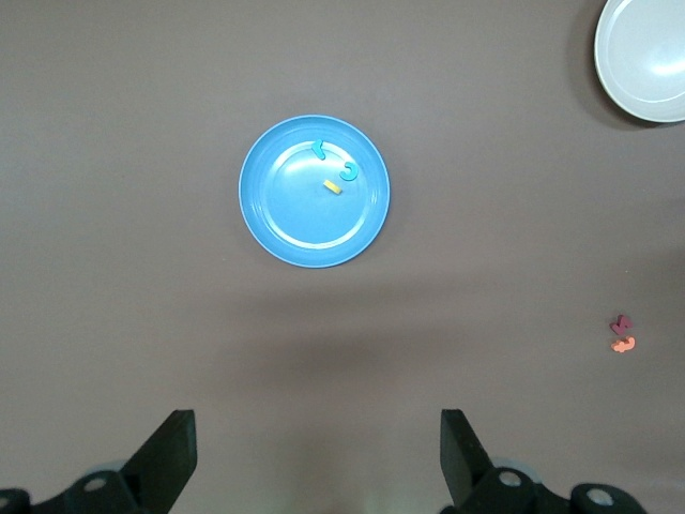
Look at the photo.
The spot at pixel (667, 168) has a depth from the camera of 55.4 centimeters.
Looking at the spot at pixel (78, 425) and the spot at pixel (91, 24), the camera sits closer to the spot at pixel (91, 24).
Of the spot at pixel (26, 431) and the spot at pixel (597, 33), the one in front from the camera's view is the spot at pixel (597, 33).
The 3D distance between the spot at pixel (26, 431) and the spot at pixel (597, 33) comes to 97.7 centimeters.
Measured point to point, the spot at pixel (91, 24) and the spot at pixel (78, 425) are 57.1 centimeters apart.
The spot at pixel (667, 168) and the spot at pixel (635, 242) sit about 10.5 centimeters from each other.
